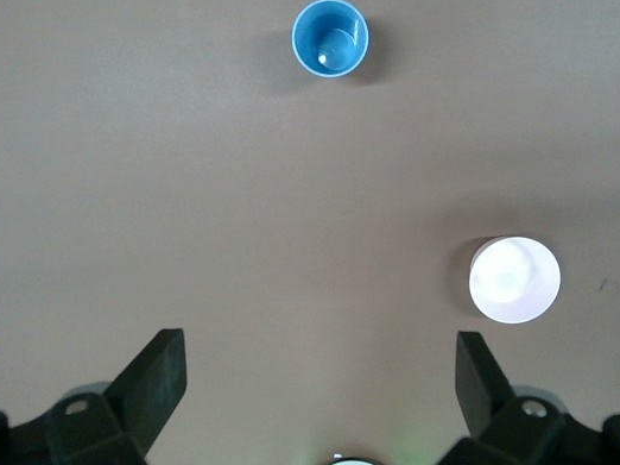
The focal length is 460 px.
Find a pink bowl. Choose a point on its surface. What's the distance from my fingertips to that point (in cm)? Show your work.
Where the fingertips would meet: pixel (320, 358), depth ≈ 16.4 cm
Pink bowl: pixel (513, 280), depth ≈ 63.1 cm
Ahead = object depth − fingertip depth = 63.1 − 16.4 = 46.7 cm
Right of the fingertips ≈ 23.6 cm
Down from the fingertips ≈ 6.9 cm
Straight-line distance = √(ahead² + right² + down²) = √(46.7² + 23.6² + 6.9²) = 52.8 cm
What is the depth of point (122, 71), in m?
0.60
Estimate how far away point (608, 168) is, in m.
0.61
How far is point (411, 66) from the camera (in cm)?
59.7
